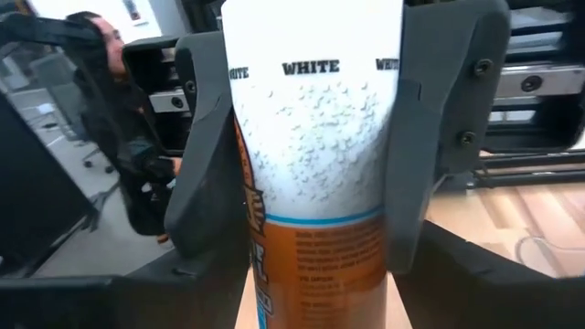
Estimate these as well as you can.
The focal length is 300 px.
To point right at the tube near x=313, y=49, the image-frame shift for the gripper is up.
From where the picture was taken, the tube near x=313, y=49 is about 6 cm away.
